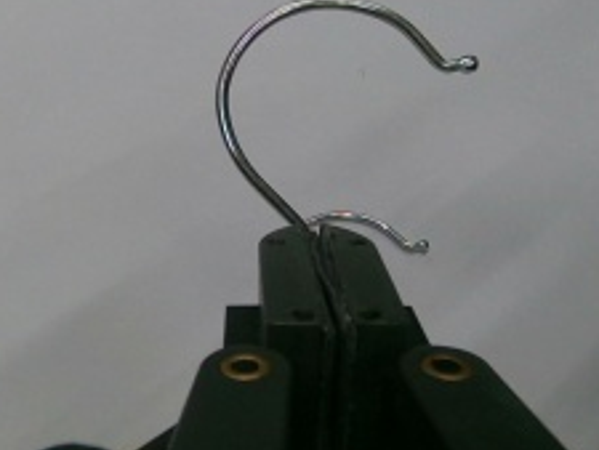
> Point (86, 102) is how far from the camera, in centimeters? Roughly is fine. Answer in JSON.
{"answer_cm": 22}
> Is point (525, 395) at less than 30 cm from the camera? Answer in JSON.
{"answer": true}
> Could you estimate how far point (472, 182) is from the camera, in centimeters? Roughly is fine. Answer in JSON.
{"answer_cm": 22}
